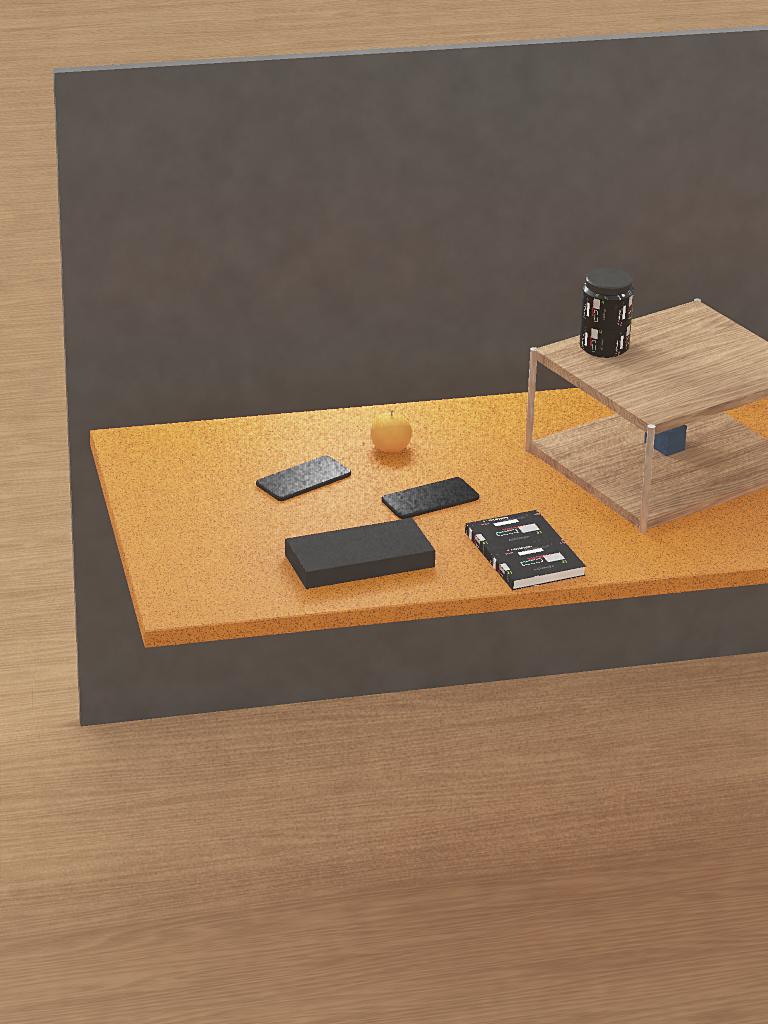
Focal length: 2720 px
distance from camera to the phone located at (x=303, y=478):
4.30 m
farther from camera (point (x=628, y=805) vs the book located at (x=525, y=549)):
point (x=628, y=805)
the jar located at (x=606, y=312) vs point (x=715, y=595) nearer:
the jar located at (x=606, y=312)
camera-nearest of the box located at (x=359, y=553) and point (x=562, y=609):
the box located at (x=359, y=553)
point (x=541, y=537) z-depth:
4.15 m
